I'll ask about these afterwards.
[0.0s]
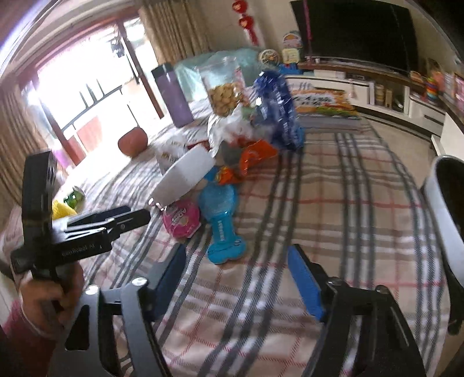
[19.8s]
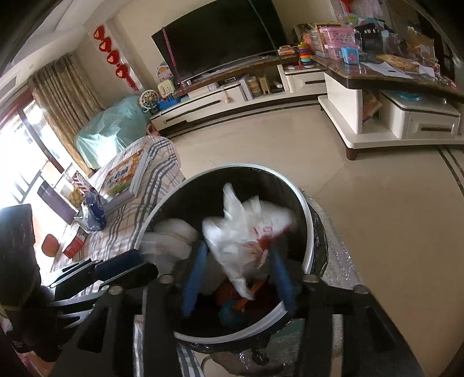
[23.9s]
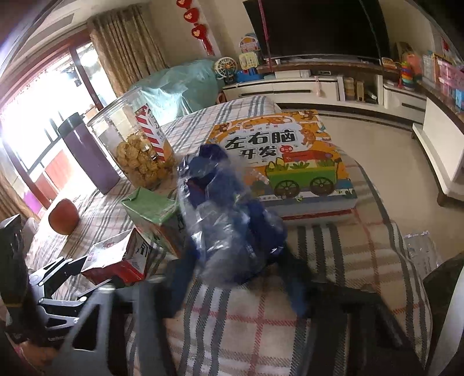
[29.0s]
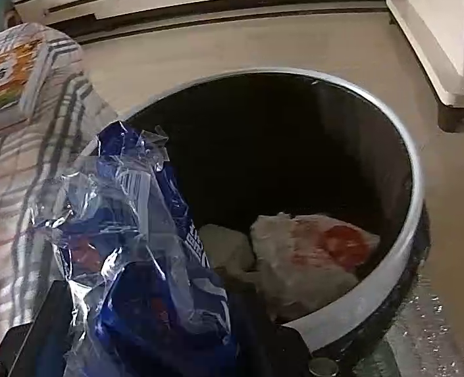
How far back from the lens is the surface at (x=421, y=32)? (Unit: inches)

40.5

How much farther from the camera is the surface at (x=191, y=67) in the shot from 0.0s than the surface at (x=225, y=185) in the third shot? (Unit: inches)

60.7

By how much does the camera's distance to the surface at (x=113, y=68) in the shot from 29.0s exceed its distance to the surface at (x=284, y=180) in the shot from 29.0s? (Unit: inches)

48.4

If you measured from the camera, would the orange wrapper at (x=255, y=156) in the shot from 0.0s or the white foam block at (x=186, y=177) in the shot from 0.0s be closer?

white foam block

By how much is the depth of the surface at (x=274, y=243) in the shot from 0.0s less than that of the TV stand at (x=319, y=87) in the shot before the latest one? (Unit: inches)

37.4

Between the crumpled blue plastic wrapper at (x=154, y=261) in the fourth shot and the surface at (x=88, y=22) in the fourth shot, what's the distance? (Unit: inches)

76.8

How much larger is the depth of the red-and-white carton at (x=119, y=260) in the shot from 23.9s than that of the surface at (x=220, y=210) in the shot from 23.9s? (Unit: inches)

1.5

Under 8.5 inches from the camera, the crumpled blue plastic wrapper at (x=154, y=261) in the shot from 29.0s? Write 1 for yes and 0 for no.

1

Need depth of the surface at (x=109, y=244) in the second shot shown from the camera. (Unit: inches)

9.6

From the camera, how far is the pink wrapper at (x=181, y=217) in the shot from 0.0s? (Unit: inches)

7.3

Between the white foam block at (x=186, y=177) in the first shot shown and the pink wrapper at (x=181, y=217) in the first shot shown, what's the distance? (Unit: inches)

1.9

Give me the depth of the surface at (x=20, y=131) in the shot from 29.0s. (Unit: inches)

12.4

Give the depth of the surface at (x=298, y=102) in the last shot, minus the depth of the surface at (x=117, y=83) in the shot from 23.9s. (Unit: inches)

-45.5

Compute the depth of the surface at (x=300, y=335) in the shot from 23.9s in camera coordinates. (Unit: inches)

3.0

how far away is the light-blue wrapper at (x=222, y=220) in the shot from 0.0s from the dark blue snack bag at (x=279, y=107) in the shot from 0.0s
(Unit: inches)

5.3

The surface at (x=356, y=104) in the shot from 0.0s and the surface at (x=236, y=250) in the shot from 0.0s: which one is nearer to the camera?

surface at (x=236, y=250) in the shot from 0.0s

